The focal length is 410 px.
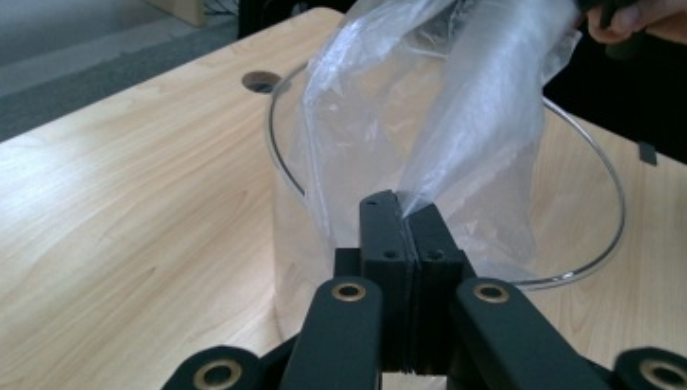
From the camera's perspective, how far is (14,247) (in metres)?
0.286

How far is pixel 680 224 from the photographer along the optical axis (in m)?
0.426

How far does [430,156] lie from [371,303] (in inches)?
3.15

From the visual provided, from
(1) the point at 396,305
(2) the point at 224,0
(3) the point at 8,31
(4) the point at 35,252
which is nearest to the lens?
(1) the point at 396,305

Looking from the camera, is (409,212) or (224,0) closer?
(409,212)

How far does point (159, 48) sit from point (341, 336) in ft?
6.342

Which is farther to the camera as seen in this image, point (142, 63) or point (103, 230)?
point (142, 63)

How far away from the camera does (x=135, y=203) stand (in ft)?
1.078

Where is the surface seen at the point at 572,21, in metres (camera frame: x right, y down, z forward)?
(0.132, -0.100, 0.233)

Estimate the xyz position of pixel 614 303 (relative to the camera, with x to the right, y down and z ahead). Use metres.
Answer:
(0.229, 0.092, 0.336)

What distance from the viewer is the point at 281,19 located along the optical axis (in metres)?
1.672

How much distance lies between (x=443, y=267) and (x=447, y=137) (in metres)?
0.075

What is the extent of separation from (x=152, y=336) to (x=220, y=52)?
36.9 centimetres

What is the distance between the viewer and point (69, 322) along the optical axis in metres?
0.256

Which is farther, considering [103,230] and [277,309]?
[103,230]

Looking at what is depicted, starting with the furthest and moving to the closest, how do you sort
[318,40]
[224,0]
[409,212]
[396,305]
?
1. [224,0]
2. [318,40]
3. [409,212]
4. [396,305]

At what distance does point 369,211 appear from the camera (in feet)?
0.362

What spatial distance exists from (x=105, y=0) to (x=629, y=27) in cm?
224.5

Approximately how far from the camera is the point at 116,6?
1905mm

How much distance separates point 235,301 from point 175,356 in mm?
50

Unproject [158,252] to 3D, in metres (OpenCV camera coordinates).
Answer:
(-0.134, 0.042, 0.301)

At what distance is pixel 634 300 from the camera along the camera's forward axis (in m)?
0.342

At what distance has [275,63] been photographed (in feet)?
1.696
